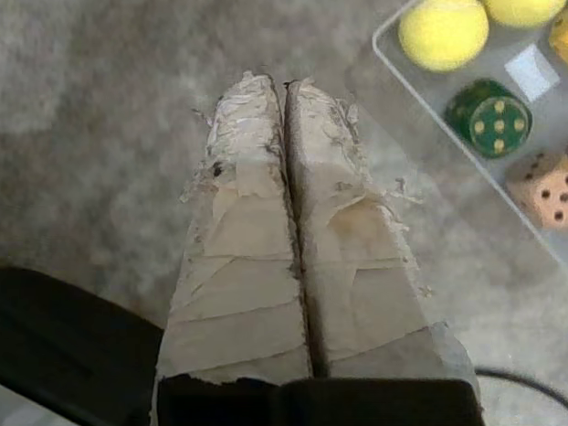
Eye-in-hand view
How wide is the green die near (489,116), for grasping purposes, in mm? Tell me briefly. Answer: Looks like 62 mm.
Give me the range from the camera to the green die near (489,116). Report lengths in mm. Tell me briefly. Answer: Around 450 mm.
